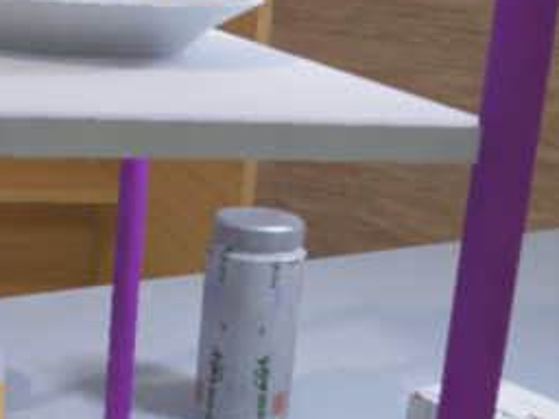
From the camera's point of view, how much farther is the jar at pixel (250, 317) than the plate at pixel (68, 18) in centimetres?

35.0 centimeters

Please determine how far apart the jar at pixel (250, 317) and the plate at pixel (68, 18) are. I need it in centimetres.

37.5 centimeters

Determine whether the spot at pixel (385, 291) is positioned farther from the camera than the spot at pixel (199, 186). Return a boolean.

false

